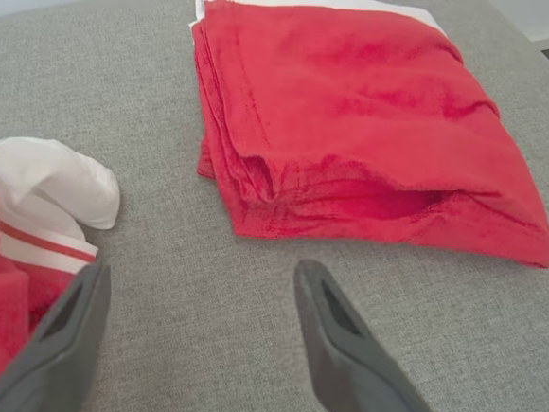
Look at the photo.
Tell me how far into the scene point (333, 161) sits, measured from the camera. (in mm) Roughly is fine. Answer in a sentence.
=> The image puts point (333, 161) at a depth of 203 mm.
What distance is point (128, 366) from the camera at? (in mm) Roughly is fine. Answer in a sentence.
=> The camera's distance to point (128, 366) comes out to 196 mm.
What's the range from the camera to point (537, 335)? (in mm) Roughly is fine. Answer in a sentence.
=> The camera's distance to point (537, 335) comes out to 222 mm.
